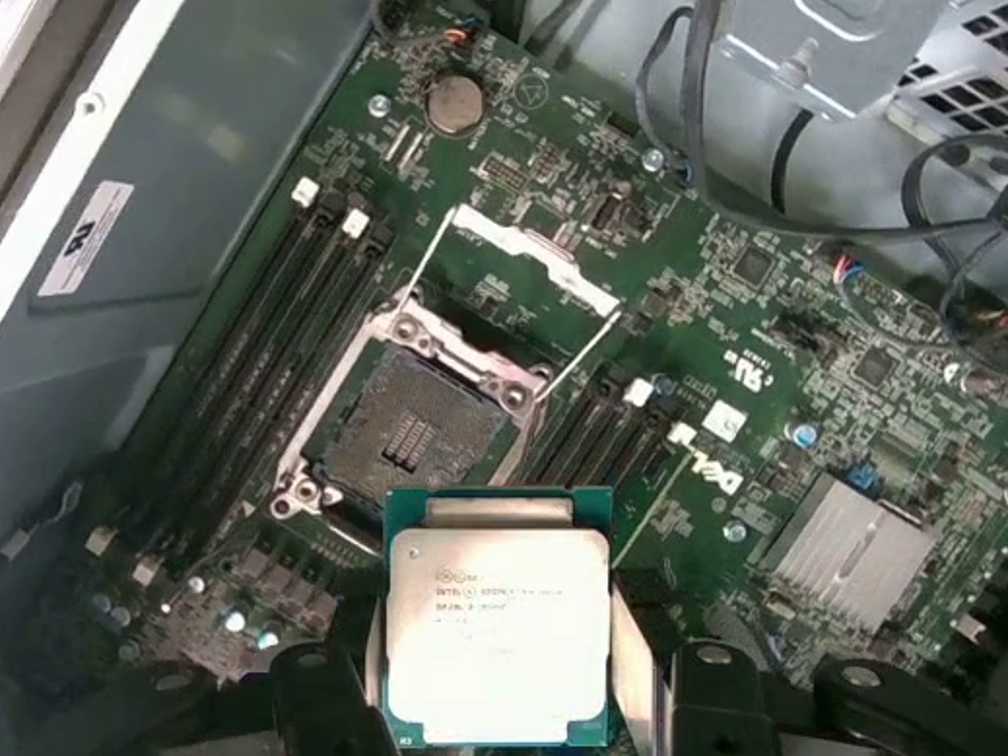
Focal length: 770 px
| the green motherboard vs the cpu nearer camera | the cpu |
| gripper opening for the finned heatsink | 4.8 cm |
| distance from camera to the finned heatsink | 27.7 cm |
| the open socket camera depth | 28.7 cm |
| real distance the cpu @ column 502, row 618 to the finned heatsink @ column 843, row 547 | 19.0 cm |
